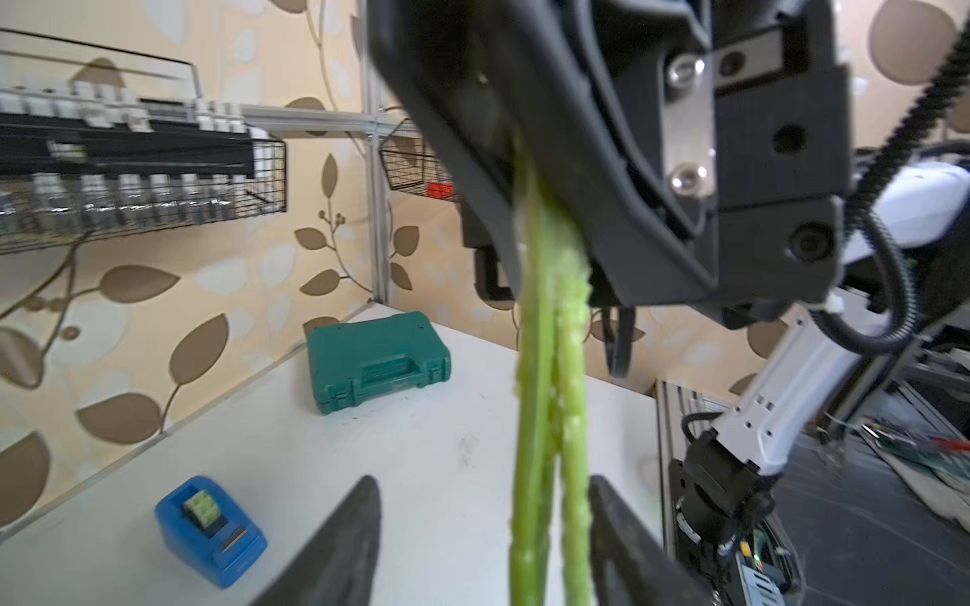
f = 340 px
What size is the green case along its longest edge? 23.9cm
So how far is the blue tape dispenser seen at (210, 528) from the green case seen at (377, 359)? 29.9cm
